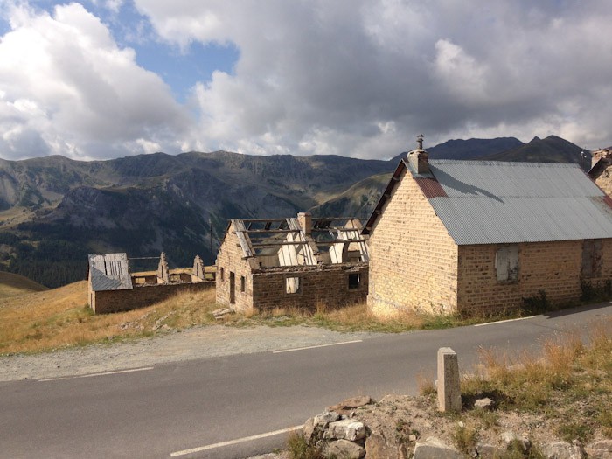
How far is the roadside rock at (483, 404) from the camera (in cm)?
720.3
